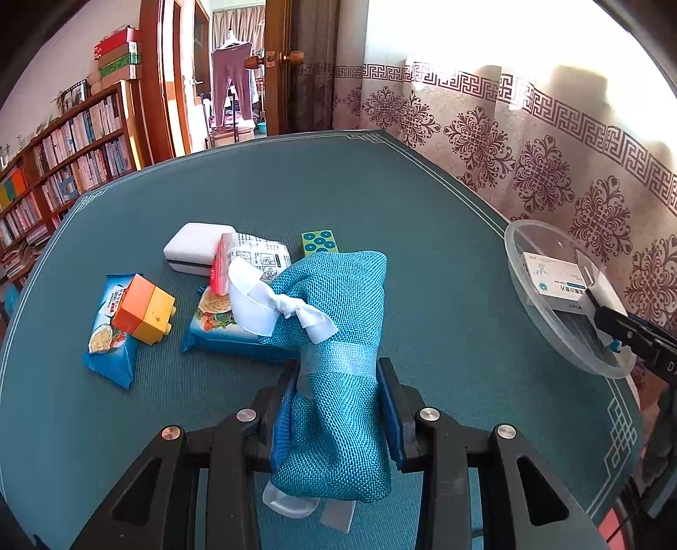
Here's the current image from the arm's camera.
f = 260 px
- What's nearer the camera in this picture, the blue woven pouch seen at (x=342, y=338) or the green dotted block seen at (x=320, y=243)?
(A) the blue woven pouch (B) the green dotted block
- A
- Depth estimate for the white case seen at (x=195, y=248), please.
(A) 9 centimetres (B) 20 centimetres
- B
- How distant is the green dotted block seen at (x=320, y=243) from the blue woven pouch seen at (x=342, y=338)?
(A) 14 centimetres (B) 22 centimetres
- A
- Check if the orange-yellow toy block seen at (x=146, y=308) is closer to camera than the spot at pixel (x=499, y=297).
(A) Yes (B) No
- A
